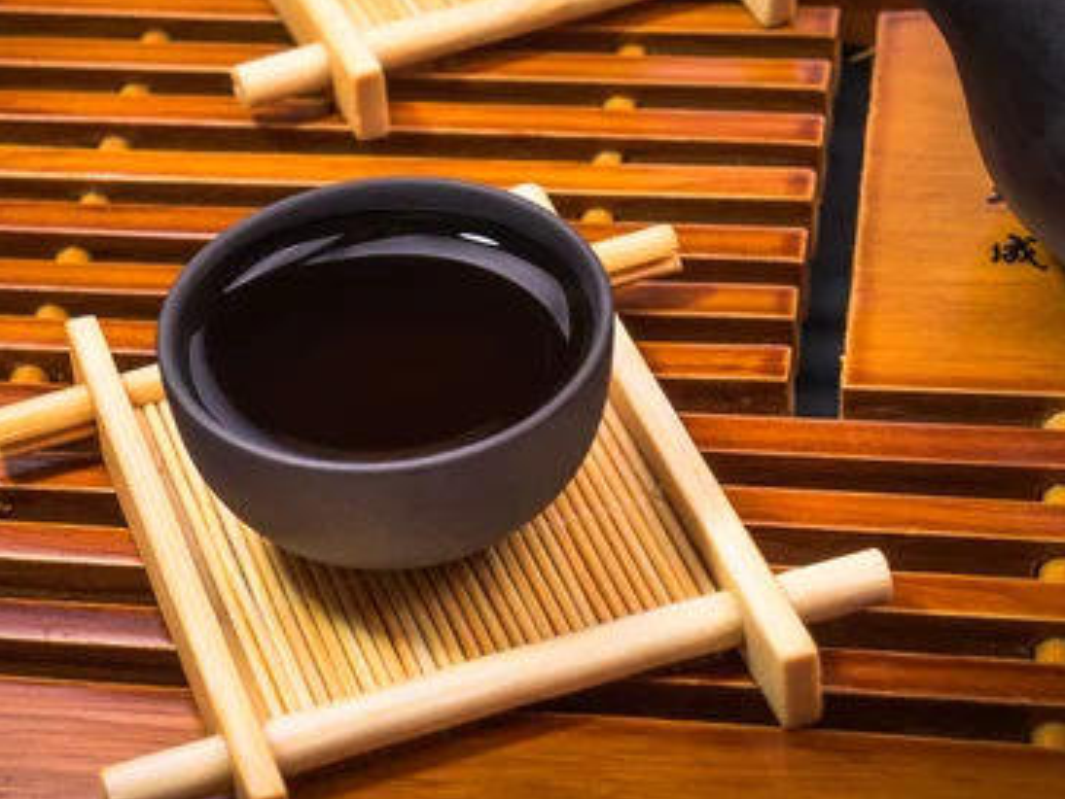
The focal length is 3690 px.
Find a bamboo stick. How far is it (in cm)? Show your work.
Pixel: (488, 686)
Edge pixels: (109, 797), (885, 570)
Apparent size = sqrt((885 - 109)**2 + (797 - 570)**2) = 809 px
Actual size ~ 10.8 cm
Depth = focal length * actual size / apparent size = 3690 * 10.8 / 809 = 49.3 cm
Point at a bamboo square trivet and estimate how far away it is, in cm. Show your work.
Pixel: (444, 619)
Edge pixels: (164, 619), (882, 567)
Apparent size = sqrt((882 - 164)**2 + (619 - 567)**2) = 720 px
Actual size ~ 9.8 cm
Depth = focal length * actual size / apparent size = 3690 * 9.8 / 720 = 50.2 cm
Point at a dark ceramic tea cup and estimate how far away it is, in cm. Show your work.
Pixel: (392, 365)
Edge pixels: (170, 395), (608, 342)
Apparent size = sqrt((608 - 170)**2 + (395 - 342)**2) = 441 px
Actual size ~ 6.0 cm
Depth = focal length * actual size / apparent size = 3690 * 6.0 / 441 = 50.2 cm
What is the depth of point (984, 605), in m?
0.510
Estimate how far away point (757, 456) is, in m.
0.533
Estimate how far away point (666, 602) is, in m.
0.506
